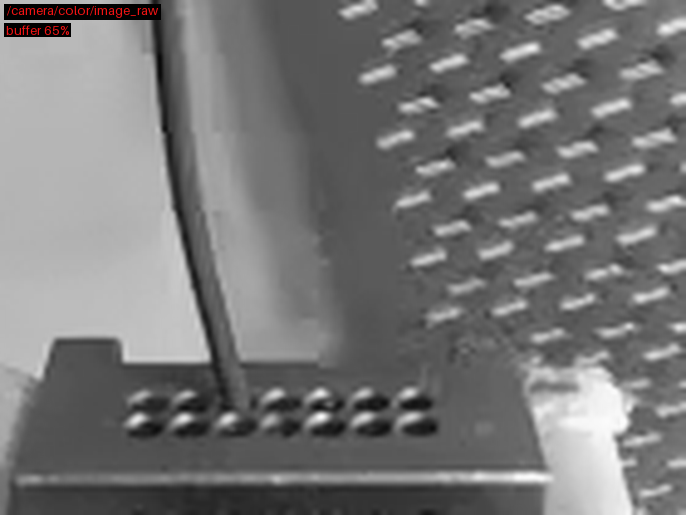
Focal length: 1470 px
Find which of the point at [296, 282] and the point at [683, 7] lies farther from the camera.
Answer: The point at [296, 282]
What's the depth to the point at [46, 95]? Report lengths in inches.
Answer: Approximately 17.2 inches
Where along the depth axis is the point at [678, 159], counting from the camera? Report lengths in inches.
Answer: Approximately 15.5 inches
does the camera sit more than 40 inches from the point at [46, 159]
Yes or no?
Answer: No
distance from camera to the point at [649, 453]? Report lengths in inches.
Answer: Approximately 17.7 inches
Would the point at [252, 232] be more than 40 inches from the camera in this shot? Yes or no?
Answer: No
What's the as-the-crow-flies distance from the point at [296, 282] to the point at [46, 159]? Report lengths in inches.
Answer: Approximately 3.4 inches
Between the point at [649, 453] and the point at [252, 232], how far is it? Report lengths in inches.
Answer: Approximately 5.3 inches
